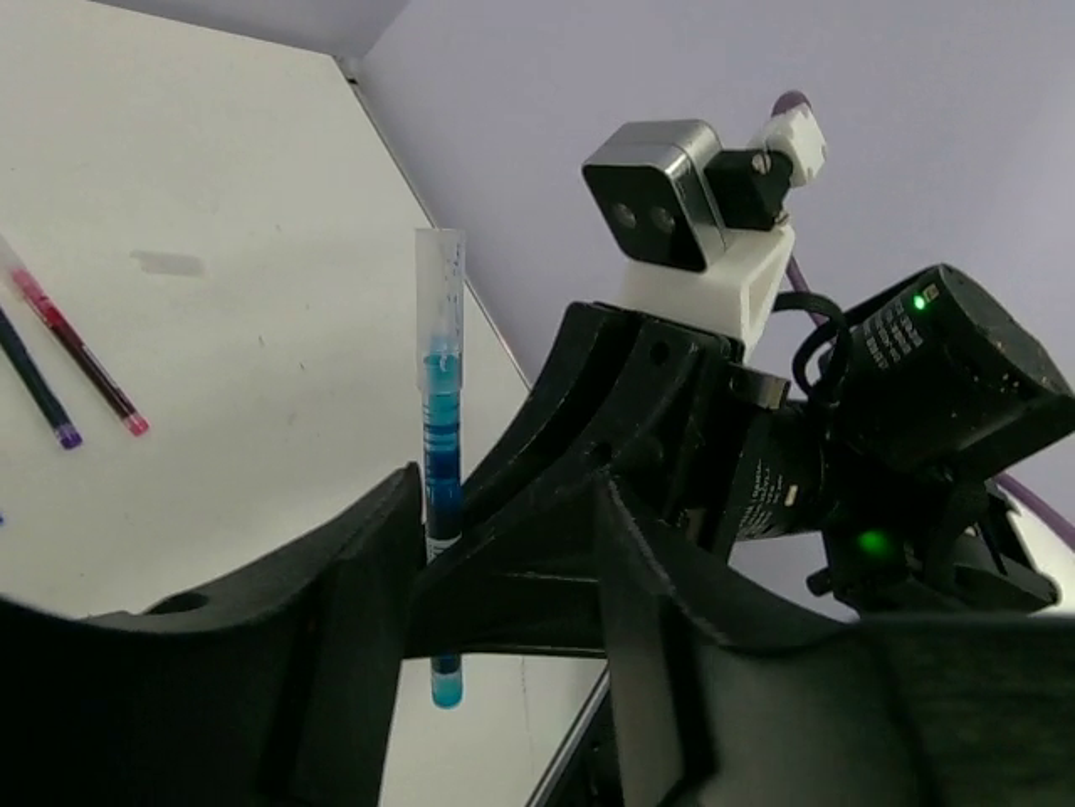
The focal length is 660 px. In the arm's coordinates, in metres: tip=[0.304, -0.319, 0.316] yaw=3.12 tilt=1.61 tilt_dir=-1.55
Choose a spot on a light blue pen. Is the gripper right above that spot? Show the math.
Light blue pen: at (445, 525)
Going straight down, the gripper lands at: (47, 741)
Error right in the image ≈ 0.010 m
Error up in the image ≈ 0.009 m
Image right, in the arm's axes = (cos(yaw), sin(yaw)) = (cos(3.12), sin(3.12)) = (-1.000, 0.022)
Image up, in the arm's axes = (-sin(yaw), cos(yaw)) = (-0.022, -1.000)
Move = error right · image right + error up · image up = 0.010 · (-1.000, 0.022) + 0.009 · (-0.022, -1.000) = (-0.010, -0.009) m
Goal = tip + move = (0.304, -0.319) + (-0.010, -0.009) = (0.294, -0.328) m
Length of the move = √((-0.010)² + (-0.009)²) = 0.013 m
Lined up (within 0.02 m)? 0.013 < 0.02, so yes
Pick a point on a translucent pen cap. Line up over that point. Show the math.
Translucent pen cap: at (434, 337)
Going straight down, the gripper lands at: (47, 741)
Error right in the image ≈ -0.025 m, after correcting for the viewing angle (in raw pixels, the point is right of the landing spot)
Error up in the image ≈ 0.033 m
Image right, in the arm's axes = (cos(yaw), sin(yaw)) = (cos(3.12), sin(3.12)) = (-1.000, 0.022)
Image up, in the arm's axes = (-sin(yaw), cos(yaw)) = (-0.022, -1.000)
Move = error right · image right + error up · image up = -0.025 · (-1.000, 0.022) + 0.033 · (-0.022, -1.000) = (0.024, -0.034) m
Goal = tip + move = (0.304, -0.319) + (0.024, -0.034) = (0.328, -0.353) m
Length of the move = √(0.024² + (-0.034)²) = 0.042 m
Lined up already (within 0.02 m)? 0.042 ≥ 0.02, so no
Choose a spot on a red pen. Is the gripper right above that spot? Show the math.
Red pen: at (51, 315)
Going straight down, the gripper lands at: (47, 741)
Error right in the image ≈ -0.102 m
Error up in the image ≈ 0.202 m
Image right, in the arm's axes = (cos(yaw), sin(yaw)) = (cos(3.12), sin(3.12)) = (-1.000, 0.022)
Image up, in the arm's axes = (-sin(yaw), cos(yaw)) = (-0.022, -1.000)
Move = error right · image right + error up · image up = -0.102 · (-1.000, 0.022) + 0.202 · (-0.022, -1.000) = (0.098, -0.204) m
Goal = tip + move = (0.304, -0.319) + (0.098, -0.204) = (0.402, -0.523) m
Length of the move = √(0.098² + (-0.204)²) = 0.226 m
Lined up (within 0.02 m)? 0.226 ≥ 0.02, so no
